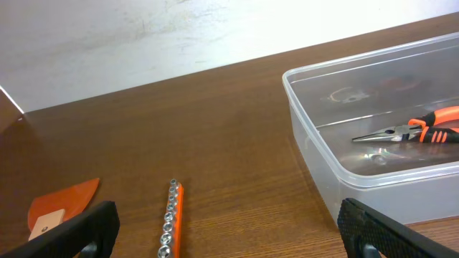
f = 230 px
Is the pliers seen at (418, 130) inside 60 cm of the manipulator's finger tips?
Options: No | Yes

Yes

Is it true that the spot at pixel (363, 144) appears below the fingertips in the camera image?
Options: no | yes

no

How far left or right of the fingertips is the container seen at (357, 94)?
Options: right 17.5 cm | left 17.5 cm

right 17.5 cm

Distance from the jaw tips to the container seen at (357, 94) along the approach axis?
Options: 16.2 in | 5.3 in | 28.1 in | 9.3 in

9.3 in

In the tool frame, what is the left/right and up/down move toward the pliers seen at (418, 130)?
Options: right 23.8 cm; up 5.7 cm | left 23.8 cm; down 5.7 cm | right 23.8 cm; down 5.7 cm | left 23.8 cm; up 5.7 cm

right 23.8 cm; down 5.7 cm

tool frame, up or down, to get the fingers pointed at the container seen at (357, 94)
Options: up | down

down

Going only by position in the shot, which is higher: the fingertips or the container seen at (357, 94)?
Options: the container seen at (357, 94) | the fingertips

the container seen at (357, 94)

